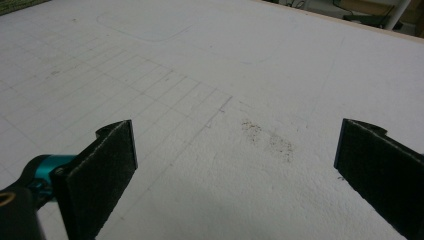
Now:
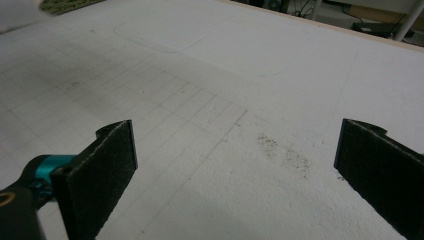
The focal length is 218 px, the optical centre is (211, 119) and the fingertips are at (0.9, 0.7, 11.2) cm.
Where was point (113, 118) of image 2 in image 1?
[94, 107]
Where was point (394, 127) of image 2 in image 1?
[377, 111]
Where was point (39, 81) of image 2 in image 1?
[16, 70]
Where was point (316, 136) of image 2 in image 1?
[300, 121]
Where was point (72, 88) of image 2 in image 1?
[52, 77]
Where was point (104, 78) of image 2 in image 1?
[86, 67]
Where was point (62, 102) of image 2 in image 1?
[41, 91]
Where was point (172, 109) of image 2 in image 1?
[155, 97]
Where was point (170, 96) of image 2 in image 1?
[153, 84]
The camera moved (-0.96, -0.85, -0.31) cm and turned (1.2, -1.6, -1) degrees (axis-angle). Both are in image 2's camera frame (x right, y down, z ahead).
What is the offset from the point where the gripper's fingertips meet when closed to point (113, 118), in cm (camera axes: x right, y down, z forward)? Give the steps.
In image 1: (94, 107)
Lens distortion: small
Corrected for the turn = (94, 107) rotated by (-1.2, 1.6, 1) degrees = (102, 110)
Disparity in x = 102 − 113 = -11 px
Pixels from centre = 102 − 211 = -109 px
Depth = (focal length × move right − pixels from centre × move ahead) ÷ disparity = (218 × (-0.96) − (-109) × (-0.31)) ÷ (-11) = (-209.28 − 33.79) ÷ (-11) = -243.07 ÷ (-11) = 22.1 cm
Right of the camera = (x − centre x) × depth ÷ focal length = (113 − 211) × 22.1 ÷ 218 = -9.9 cm
Down from the camera = (y − centre y) × depth ÷ focal length = (118 − 119) × 22.1 ÷ 218 = -0.1 cm
Offset = (right, down, depth) − fingertips = (-9.9, -0.1, 22.1) − (0.9, 0.7, 11.2) = (-10.8, -0.8, 10.9) cm
Would the fingertips close on that exact spot? no
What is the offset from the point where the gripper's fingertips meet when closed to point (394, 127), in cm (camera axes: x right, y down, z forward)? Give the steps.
In image 1: (377, 111)
Lens distortion: small
Corrected for the turn = (377, 111) rotated by (-1.2, 1.6, 1) degrees = (387, 118)
Disparity in y = 118 − 127 = -9 px, too small to triangulate
Estimated depth ≈ 21.1 cm
Right of the camera ≈ 17.9 cm
Down from the camera ≈ 0.8 cm
Offset = (right, down, depth) − fingertips = (17.9, 0.8, 21.1) − (0.9, 0.7, 11.2) = (17.0, 0.1, 9.9) cm
Would the fingertips close on that exact spot? no
